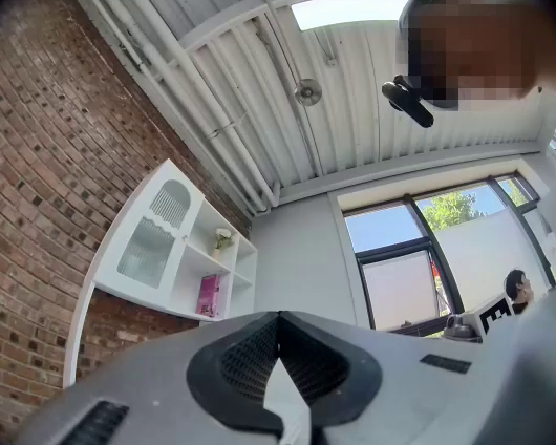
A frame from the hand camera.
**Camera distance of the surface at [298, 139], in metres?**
about 1.799 metres

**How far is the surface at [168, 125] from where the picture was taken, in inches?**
about 47.1 inches

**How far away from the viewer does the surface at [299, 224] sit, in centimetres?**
about 201.7 centimetres

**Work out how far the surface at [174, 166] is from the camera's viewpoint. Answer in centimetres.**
about 82.8 centimetres

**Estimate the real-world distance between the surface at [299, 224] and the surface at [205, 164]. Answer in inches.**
about 52.3 inches

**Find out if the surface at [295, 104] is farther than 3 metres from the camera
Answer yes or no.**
no

